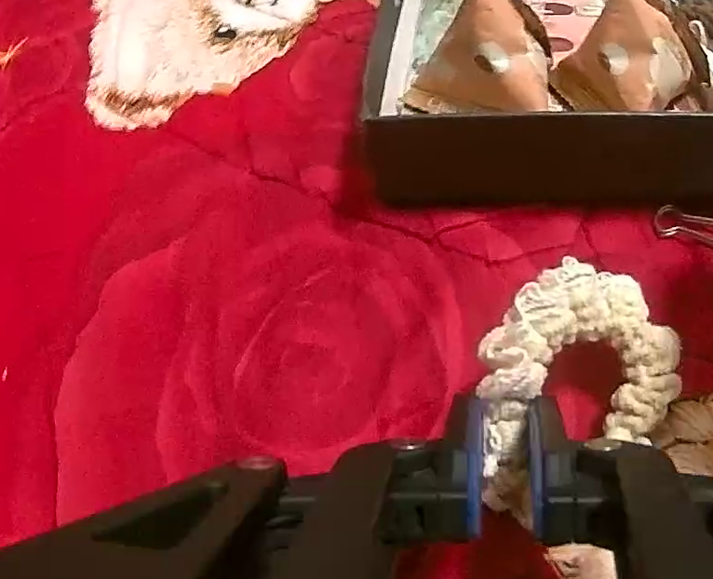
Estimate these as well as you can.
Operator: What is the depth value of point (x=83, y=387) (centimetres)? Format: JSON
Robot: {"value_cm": 20.2}
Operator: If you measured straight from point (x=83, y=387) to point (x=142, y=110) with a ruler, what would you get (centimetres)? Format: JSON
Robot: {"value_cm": 13.5}
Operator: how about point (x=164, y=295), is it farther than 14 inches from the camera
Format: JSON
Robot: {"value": false}
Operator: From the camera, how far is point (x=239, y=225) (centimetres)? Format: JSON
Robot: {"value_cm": 23.6}
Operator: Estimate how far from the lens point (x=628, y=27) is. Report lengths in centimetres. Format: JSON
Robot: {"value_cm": 20.8}
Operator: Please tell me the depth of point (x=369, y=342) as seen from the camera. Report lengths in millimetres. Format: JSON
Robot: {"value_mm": 202}
